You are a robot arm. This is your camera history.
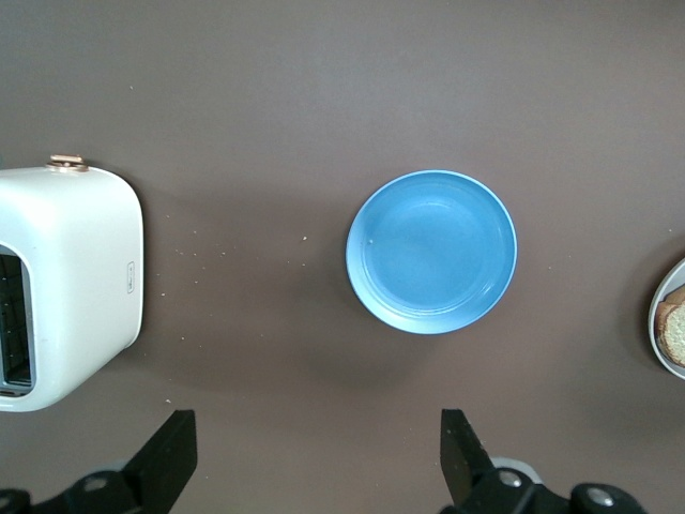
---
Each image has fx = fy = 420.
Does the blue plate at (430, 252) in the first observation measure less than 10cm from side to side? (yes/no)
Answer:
no
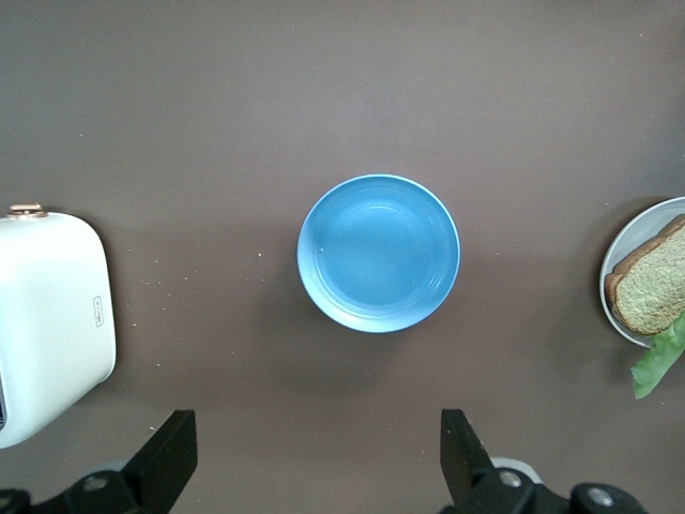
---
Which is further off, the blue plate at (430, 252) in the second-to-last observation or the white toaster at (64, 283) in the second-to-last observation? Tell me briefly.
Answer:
The blue plate is farther.
